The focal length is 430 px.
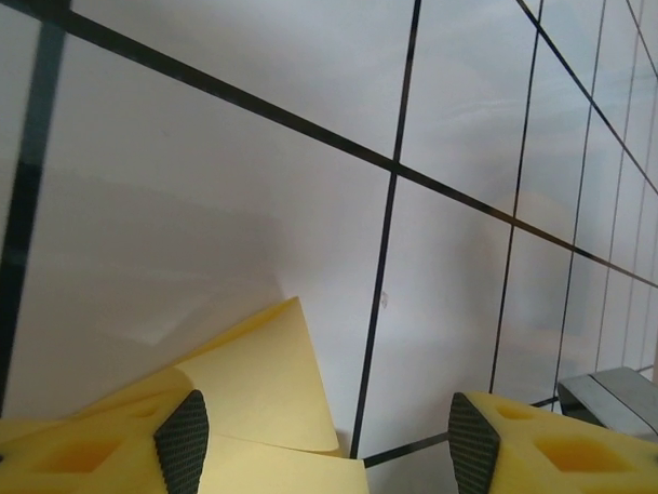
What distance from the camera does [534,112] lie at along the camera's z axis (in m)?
0.22

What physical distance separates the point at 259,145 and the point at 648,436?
122mm

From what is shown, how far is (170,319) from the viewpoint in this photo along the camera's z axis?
0.301ft

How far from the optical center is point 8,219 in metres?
0.07

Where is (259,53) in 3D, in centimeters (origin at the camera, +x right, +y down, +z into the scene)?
(-1.7, -4.7, 10.3)

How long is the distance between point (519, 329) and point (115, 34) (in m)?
0.22

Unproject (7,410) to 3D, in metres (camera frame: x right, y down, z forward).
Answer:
(-0.056, 0.028, 0.072)

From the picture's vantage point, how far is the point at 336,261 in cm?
12.7

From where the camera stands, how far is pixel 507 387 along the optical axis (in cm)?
22.3

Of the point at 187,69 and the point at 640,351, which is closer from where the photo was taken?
the point at 187,69

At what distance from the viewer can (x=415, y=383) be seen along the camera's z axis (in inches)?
6.34

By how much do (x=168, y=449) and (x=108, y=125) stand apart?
61mm

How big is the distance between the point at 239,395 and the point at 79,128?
0.07 m

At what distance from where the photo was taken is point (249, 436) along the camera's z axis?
106 millimetres

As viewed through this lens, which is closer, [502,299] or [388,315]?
[388,315]

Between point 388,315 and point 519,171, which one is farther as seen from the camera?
point 519,171

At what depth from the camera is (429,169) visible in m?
0.16
